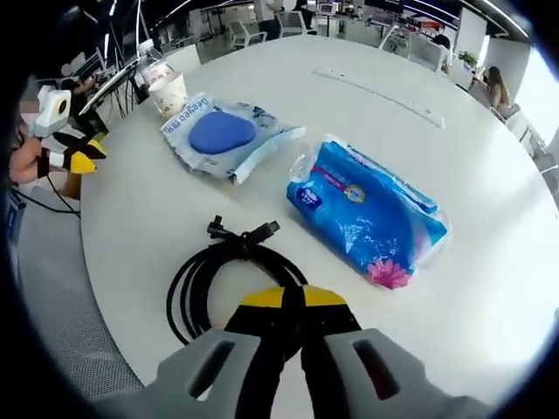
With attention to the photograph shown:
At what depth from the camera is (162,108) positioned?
233 millimetres

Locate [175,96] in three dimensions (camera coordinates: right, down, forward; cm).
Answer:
(-18.6, -17.9, 22.6)

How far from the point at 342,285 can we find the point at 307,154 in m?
0.111

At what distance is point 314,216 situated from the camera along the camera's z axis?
142 mm

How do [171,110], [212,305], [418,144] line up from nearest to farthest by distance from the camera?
[212,305], [418,144], [171,110]

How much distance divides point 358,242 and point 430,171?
150 mm

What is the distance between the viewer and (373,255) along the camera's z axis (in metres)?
0.132

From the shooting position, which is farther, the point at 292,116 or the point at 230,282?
the point at 292,116

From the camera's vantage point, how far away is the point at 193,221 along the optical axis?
0.166 m

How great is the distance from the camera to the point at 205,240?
0.511 feet

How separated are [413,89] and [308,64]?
0.892 feet

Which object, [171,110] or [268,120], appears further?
[171,110]

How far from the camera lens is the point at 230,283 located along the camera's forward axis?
13.6cm

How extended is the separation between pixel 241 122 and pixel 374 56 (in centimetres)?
61.3

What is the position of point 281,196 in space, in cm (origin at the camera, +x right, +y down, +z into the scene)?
(-0.6, -0.7, 17.4)

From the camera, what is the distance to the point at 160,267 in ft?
0.468

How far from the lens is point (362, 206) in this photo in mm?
149
